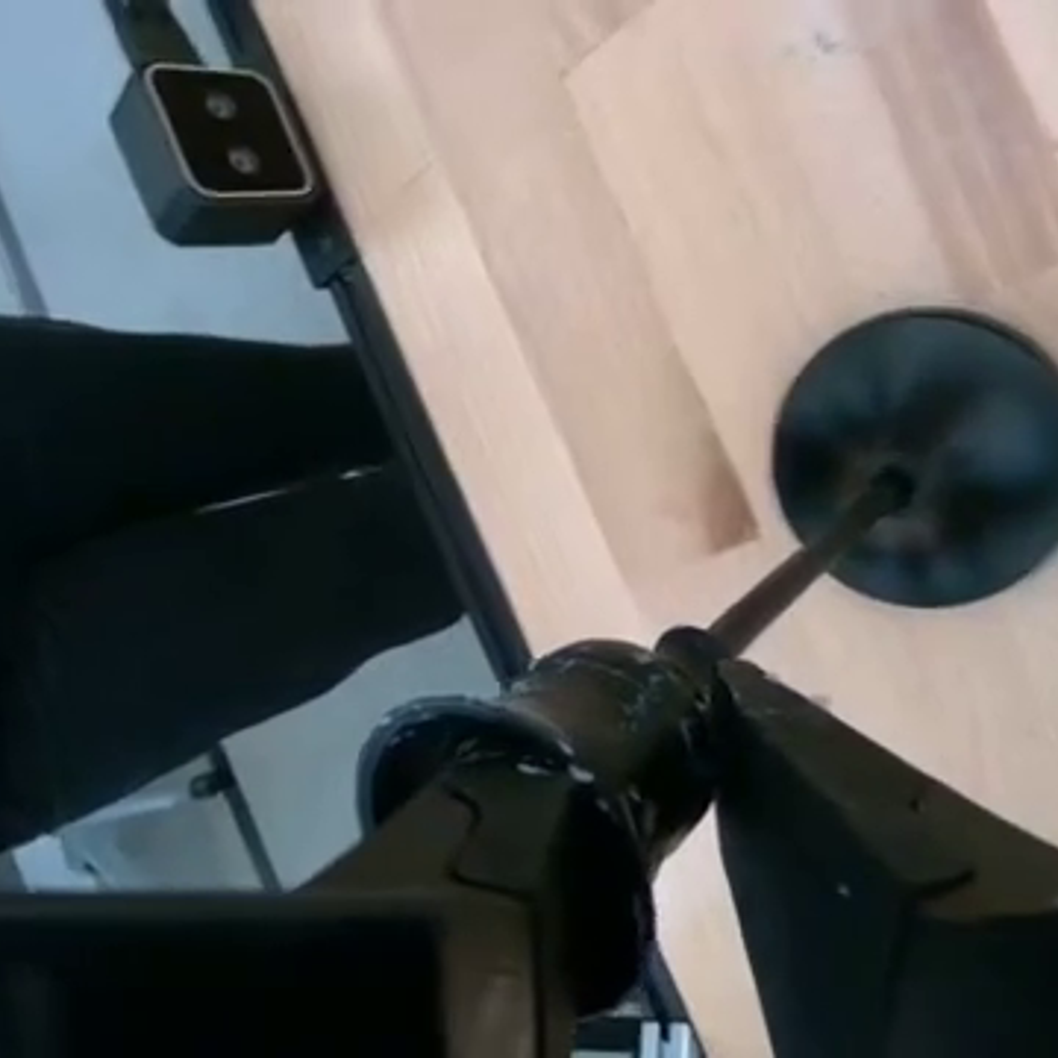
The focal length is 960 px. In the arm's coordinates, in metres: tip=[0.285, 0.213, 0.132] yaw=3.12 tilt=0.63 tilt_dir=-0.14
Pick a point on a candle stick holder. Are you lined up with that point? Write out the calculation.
Candle stick holder: pixel (933, 459)
Where the gripper would land if lowered vertically: (937, 491)
Error right in the image: about -0.002 m
Error up in the image: about 0.007 m
Image right, in the arm's axes = (cos(yaw), sin(yaw)) = (cos(3.12), sin(3.12)) = (-1.000, 0.022)
Image up, in the arm's axes = (-sin(yaw), cos(yaw)) = (-0.022, -1.000)
Move = error right * image right + error up * image up = -0.002 * (-1.000, 0.022) + 0.007 * (-0.022, -1.000) = (0.002, -0.007) m
Goal = tip + move = (0.285, 0.213) + (0.002, -0.007) = (0.287, 0.206) m
Distance to move = sqrt(0.002^2 + (-0.007)^2) = 0.007 m
Lined up (within 0.02 m)? 0.007 < 0.02, so yes
